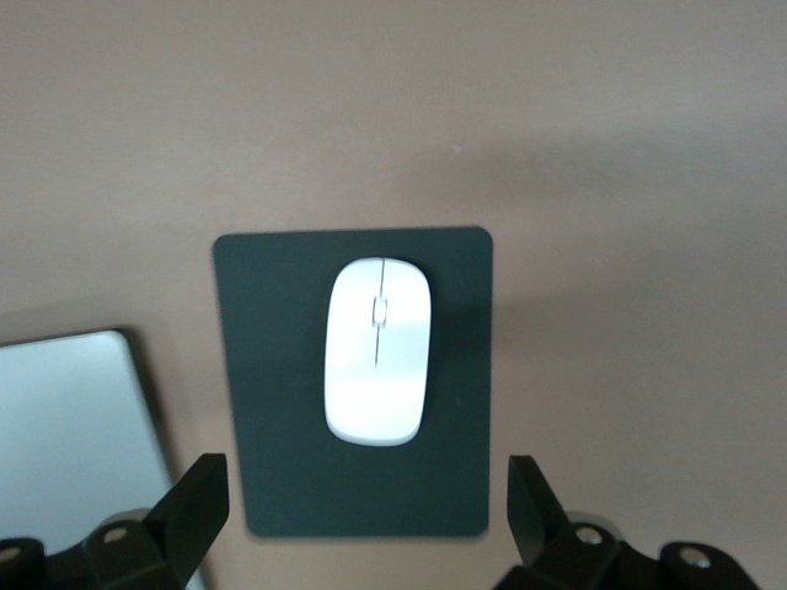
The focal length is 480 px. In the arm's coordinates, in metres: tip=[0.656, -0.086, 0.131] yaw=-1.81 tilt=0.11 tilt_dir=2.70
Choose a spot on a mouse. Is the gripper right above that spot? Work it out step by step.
Mouse: at (378, 348)
Going straight down, the gripper lands at: (383, 372)
Error right in the picture: about -0.002 m
Error up in the picture: about 0.014 m
Picture right, in the arm's axes = (cos(yaw), sin(yaw)) = (cos(-1.81), sin(-1.81)) = (-0.237, -0.972)
Picture up, in the arm's axes = (-sin(yaw), cos(yaw)) = (0.972, -0.237)
Move = error right * picture right + error up * picture up = -0.002 * (-0.237, -0.972) + 0.014 * (0.972, -0.237) = (0.014, -0.001) m
Target = tip + move = (0.656, -0.086) + (0.014, -0.001) = (0.670, -0.087) m
Distance to move = sqrt(0.014^2 + (-0.001)^2) = 0.014 m
Lined up (within 0.02 m)? 0.014 < 0.02, so yes
